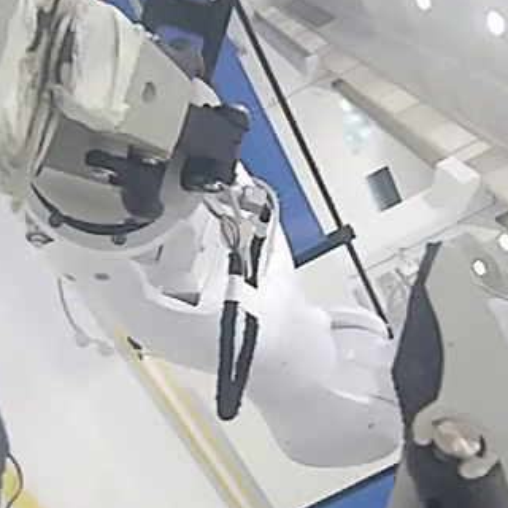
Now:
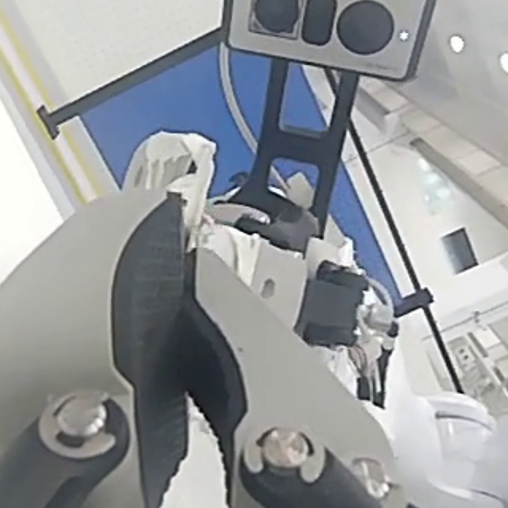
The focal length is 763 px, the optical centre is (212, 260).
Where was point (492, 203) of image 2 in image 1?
[413, 141]
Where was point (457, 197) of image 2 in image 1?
[380, 137]
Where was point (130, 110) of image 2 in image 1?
hidden
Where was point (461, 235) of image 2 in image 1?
[384, 174]
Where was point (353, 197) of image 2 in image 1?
[273, 138]
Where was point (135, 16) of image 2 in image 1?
out of view
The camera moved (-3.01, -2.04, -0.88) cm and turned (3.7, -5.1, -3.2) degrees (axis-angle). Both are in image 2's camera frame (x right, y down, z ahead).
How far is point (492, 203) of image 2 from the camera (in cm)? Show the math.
Same point in image 1: (413, 141)
Lens distortion: small
Corrected for the turn = (413, 141) rotated by (-3.7, 5.1, 3.2) degrees = (491, 202)
Parallax in x = 491 - 492 = -1 px, too small to triangulate
Depth by eye ≈ 678.5 cm
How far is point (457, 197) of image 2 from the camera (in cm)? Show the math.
Same point in image 1: (380, 137)
Lens distortion: small
Corrected for the turn = (380, 137) rotated by (-3.7, 5.1, 3.2) degrees = (457, 196)
Parallax in y = 196 - 197 = -1 px, too small to triangulate
Depth by eye ≈ 689.3 cm
